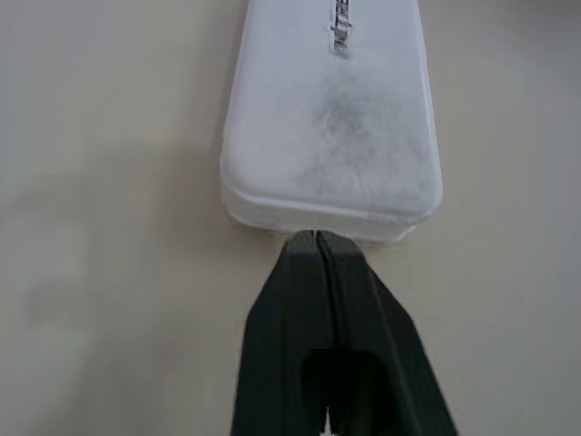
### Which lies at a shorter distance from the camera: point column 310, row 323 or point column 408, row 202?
point column 310, row 323

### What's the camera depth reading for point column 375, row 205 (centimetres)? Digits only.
10.0

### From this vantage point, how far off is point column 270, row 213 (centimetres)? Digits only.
10.7

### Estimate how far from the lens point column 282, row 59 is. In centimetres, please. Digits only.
11.3

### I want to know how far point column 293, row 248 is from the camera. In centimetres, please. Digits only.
8.0

